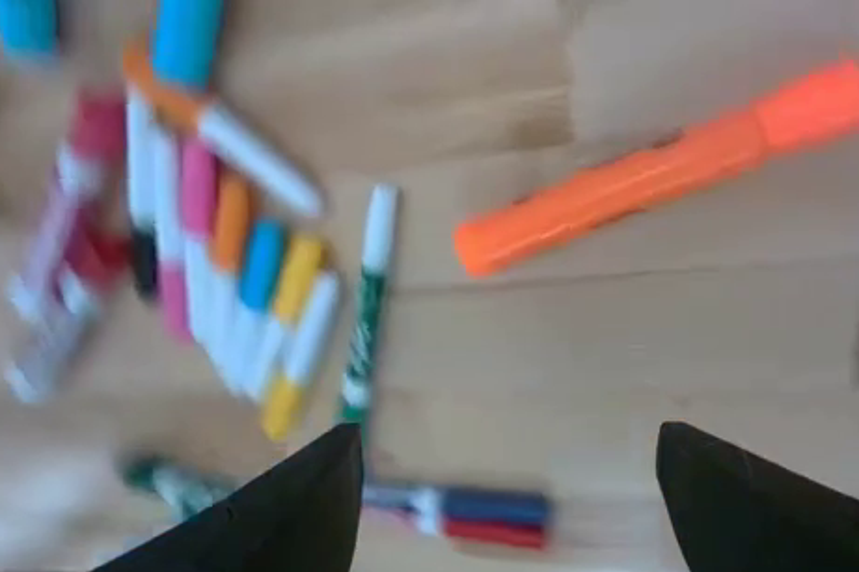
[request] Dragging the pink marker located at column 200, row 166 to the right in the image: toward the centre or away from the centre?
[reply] Toward the centre
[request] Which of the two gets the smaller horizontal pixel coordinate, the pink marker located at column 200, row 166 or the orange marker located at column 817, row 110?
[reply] The pink marker
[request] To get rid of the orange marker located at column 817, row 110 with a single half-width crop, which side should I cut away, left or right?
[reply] Right
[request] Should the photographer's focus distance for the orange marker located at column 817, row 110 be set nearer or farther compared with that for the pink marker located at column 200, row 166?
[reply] Nearer
